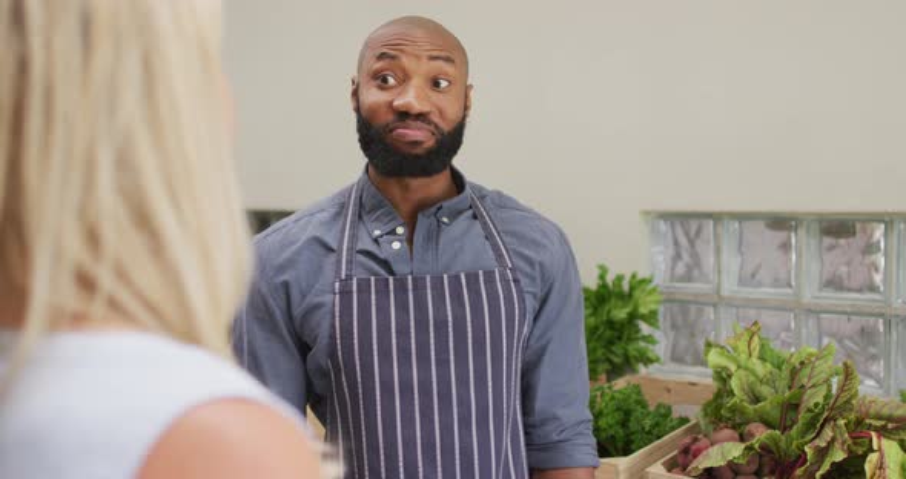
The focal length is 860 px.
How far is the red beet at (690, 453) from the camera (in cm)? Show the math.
Edge pixels: (678, 467), (707, 438)
Real size ≈ 10.0 cm
Size in the image = √((707 - 678)² + (467 - 438)²) = 41 px
Depth = focal length · real size / size in the image = 860 · 10.0 / 41 = 209.8 cm
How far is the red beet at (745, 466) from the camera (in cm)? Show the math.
Edge pixels: (734, 471), (759, 459)
Real size ≈ 6.5 cm
Size in the image = √((759 - 734)² + (471 - 459)²) = 28 px
Depth = focal length · real size / size in the image = 860 · 6.5 / 28 = 199.6 cm
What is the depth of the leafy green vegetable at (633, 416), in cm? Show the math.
Edge pixels: (592, 420), (689, 420)
Real size ≈ 26.2 cm
Size in the image = 689 - 592 = 97 px
Depth = focal length · real size / size in the image = 860 · 26.2 / 97 = 232.3 cm
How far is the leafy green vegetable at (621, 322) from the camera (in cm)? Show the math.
Edge pixels: (604, 265), (605, 381)
Real size ≈ 36.9 cm
Size in the image = √((605 - 604)² + (381 - 265)²) = 116 px
Depth = focal length · real size / size in the image = 860 · 36.9 / 116 = 273.6 cm
